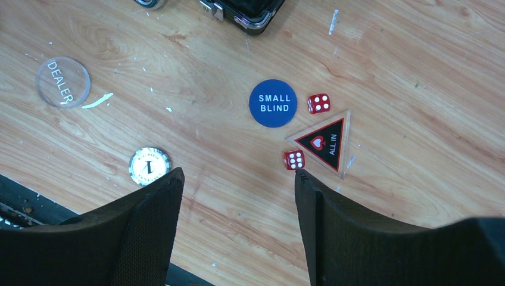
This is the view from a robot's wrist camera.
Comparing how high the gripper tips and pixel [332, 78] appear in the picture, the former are lower.
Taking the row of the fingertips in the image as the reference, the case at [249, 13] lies above it.
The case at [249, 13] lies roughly 14.8 cm from the fingertips.
